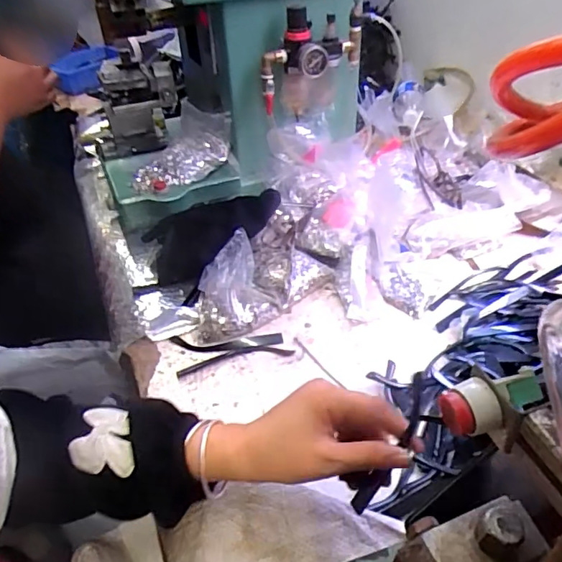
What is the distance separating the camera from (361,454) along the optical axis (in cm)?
38.1

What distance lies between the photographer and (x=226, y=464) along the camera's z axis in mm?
398

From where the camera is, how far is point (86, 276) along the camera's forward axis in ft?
3.137

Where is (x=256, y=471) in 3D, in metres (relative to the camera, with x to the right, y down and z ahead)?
(-0.019, 0.147, 0.393)

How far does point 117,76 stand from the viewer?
90.2 cm

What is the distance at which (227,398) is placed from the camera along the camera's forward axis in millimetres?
600

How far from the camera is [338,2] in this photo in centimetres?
76.9

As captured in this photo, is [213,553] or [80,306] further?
[80,306]

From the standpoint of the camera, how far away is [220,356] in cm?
63.9

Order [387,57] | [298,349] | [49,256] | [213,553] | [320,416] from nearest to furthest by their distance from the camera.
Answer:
[320,416] < [213,553] < [298,349] < [49,256] < [387,57]

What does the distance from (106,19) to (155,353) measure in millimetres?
555

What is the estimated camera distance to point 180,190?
0.812 metres

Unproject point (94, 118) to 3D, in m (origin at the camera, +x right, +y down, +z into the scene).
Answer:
(-0.432, -0.377, 1.183)

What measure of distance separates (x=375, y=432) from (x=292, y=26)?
60.7 centimetres

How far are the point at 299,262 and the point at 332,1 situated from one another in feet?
1.307

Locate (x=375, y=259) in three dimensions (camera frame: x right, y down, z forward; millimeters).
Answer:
(138, -31, 747)

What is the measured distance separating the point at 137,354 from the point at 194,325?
0.263 feet

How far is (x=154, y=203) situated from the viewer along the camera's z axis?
0.794m

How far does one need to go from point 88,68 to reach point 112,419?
41.02 inches

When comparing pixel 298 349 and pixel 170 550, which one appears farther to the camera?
pixel 298 349

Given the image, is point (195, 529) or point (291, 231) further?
point (291, 231)

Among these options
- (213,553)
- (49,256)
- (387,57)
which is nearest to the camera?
(213,553)

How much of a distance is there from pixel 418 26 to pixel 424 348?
3.510 feet
